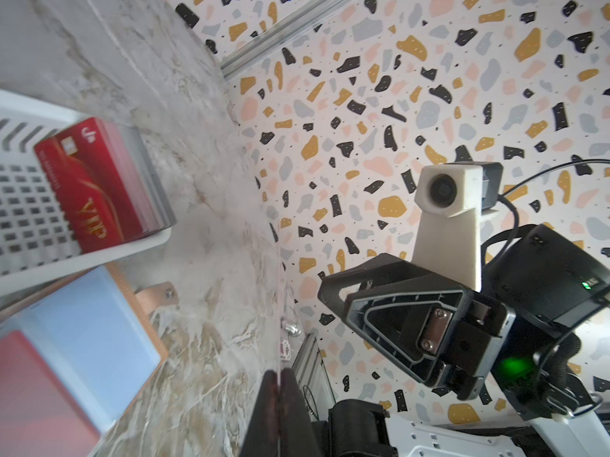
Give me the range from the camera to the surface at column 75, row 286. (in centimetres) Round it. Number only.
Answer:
17
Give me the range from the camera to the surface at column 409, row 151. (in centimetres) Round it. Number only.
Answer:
66
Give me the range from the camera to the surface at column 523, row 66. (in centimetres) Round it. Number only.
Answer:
60
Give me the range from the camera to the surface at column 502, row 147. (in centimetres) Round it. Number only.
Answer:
62
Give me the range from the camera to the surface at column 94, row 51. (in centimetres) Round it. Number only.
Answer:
26
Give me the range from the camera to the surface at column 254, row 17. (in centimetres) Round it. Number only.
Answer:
62
